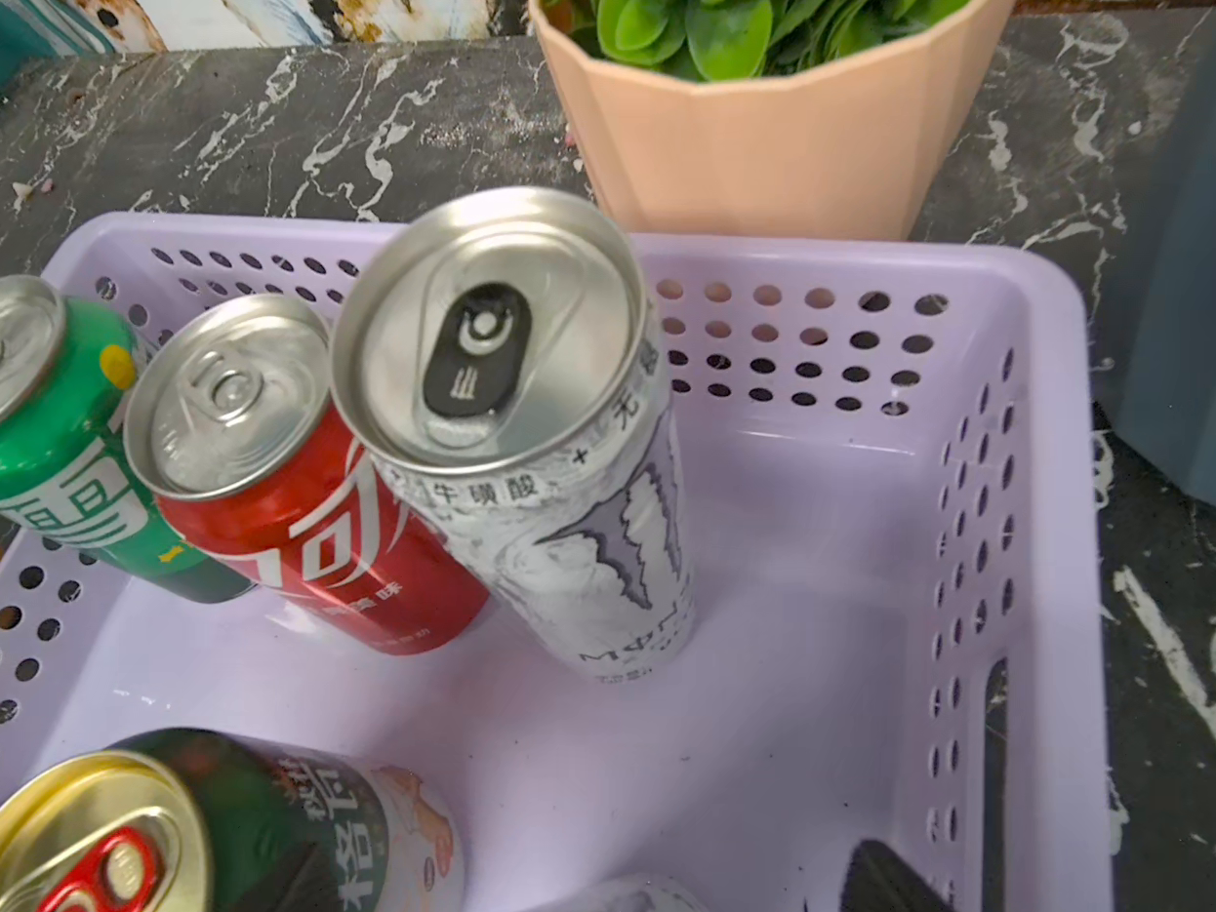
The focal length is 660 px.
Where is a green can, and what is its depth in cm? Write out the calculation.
Pixel: (17, 374)
Edge pixels: (45, 535), (137, 339)
Size in pixels = √((137 − 45)² + (535 − 339)²) = 217 px
Actual size ≈ 6.2 cm
Depth = focal length × actual size ÷ size in pixels = 660 × 6.2 ÷ 217 = 18.9 cm
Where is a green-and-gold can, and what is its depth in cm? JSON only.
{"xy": [134, 841], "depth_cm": 11.9}
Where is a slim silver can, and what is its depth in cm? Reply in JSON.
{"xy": [498, 357], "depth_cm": 10.8}
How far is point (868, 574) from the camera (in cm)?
22.3
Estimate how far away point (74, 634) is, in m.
0.266
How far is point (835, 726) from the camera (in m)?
0.207
